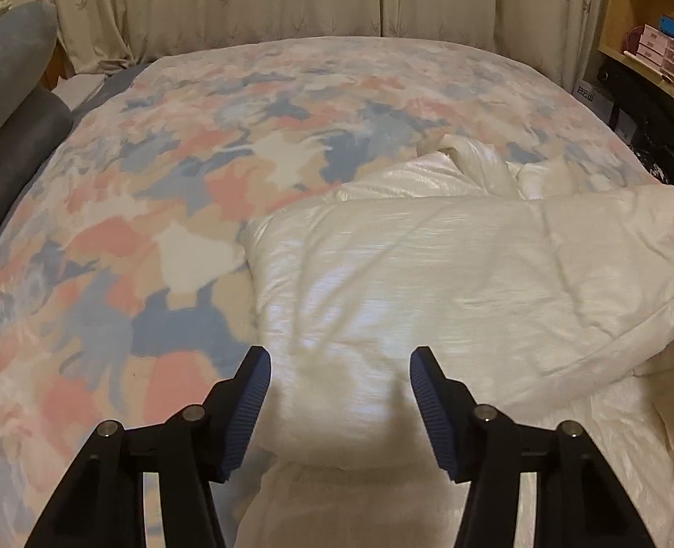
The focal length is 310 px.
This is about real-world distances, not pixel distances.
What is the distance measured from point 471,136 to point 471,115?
0.11 meters

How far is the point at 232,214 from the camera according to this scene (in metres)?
0.37

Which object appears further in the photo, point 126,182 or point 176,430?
point 126,182

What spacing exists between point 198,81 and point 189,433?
951 millimetres

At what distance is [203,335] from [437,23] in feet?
5.00

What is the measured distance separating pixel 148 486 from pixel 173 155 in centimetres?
49.7

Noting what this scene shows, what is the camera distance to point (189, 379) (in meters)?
0.24

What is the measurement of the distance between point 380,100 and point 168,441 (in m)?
0.68

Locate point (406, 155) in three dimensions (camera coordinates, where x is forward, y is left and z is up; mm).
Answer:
(461, -109, 187)

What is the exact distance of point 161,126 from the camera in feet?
1.79

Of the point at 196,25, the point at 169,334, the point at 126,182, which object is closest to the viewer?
the point at 169,334

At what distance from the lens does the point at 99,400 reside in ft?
0.72

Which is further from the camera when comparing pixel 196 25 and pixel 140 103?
pixel 196 25

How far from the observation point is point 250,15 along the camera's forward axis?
100.7cm

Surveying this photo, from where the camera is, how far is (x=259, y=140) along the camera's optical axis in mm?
484

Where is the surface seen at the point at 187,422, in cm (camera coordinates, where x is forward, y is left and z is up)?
(7.5, 4.3, -4.2)

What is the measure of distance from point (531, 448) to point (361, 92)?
716 millimetres

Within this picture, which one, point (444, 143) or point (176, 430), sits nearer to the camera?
point (176, 430)

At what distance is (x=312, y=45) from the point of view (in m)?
0.91

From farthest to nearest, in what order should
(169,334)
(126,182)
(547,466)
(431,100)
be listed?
(431,100) → (126,182) → (169,334) → (547,466)

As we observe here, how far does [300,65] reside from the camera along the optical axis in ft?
2.48

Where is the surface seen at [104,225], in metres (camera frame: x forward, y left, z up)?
(0.368, 0.348, 0.071)

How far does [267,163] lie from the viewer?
44.2 centimetres
